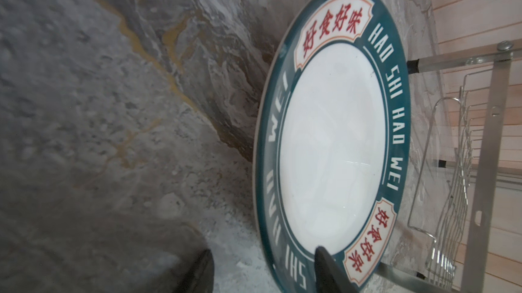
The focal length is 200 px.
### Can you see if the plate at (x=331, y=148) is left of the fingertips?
Nope

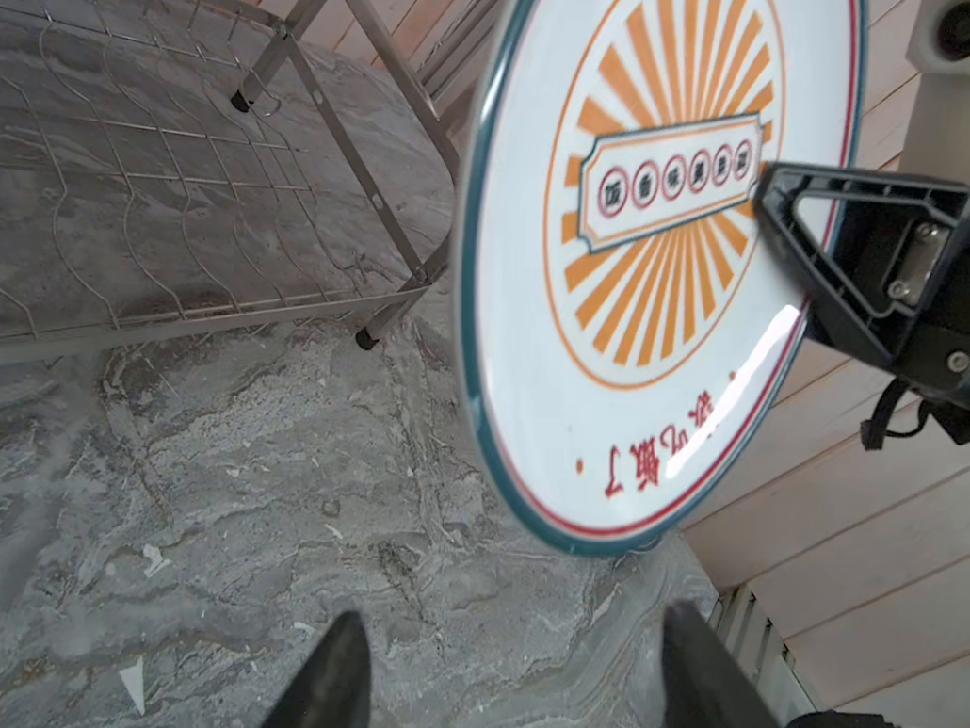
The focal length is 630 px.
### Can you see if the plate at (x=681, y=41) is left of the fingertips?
Nope

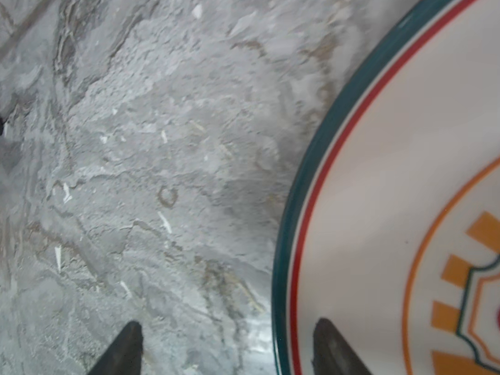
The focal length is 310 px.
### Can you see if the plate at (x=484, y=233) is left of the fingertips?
Nope

